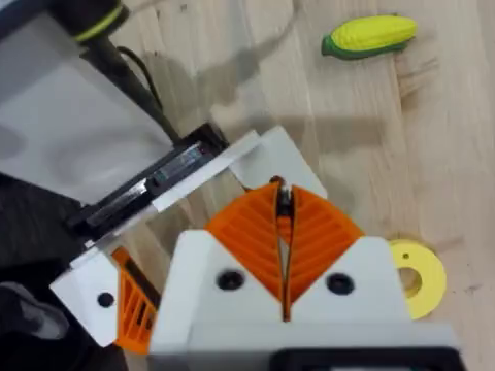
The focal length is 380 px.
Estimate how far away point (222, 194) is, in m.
0.409
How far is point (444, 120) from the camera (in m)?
0.395
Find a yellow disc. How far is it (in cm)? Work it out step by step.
Position in the image: (415, 257)
Endpoints: (411, 240), (433, 310)
Span in pixels = √((433 − 411)² + (310 − 240)²) = 73 px
Physical span ≈ 8.2 cm
Distance from the camera = focal length × physical span / span in pixels = 380 × 8.2 / 73 = 42.7 cm
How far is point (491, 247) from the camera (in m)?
0.416
